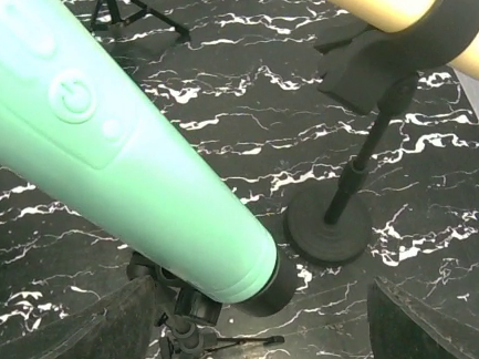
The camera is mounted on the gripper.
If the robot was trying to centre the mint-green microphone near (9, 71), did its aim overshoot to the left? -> no
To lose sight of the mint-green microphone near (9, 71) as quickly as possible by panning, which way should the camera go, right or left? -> right
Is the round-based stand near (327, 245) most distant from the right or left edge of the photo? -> left
